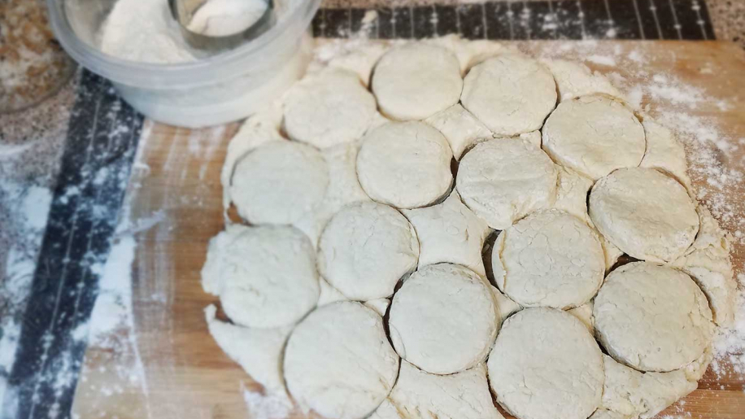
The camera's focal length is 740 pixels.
### What would you say the width of the cut biscuit dough round at 652,317 is? Roughly is fine.
7 cm

### What's the distance from my viewpoint to the cut biscuit dough round at 652,317? Roughly is fine.
40 cm

